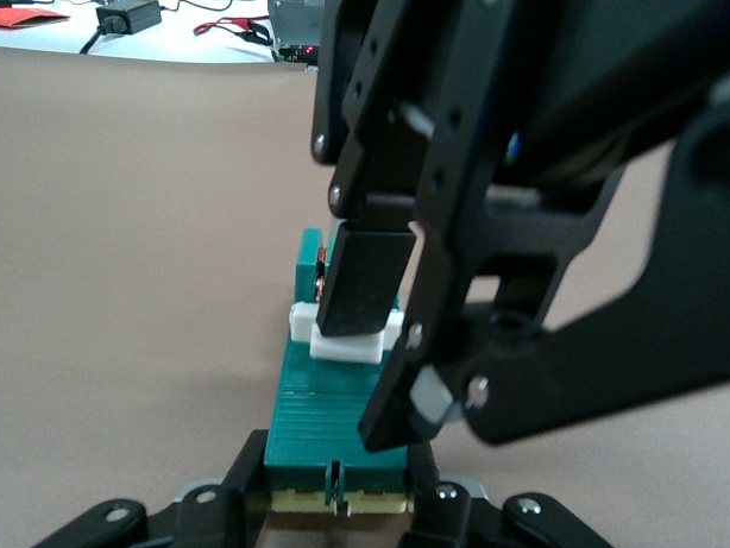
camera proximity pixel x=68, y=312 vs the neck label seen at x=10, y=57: Can't see any neck label
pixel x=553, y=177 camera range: 80 mm
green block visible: YES
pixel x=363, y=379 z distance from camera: 154 mm
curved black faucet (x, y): Curved black faucet not visible
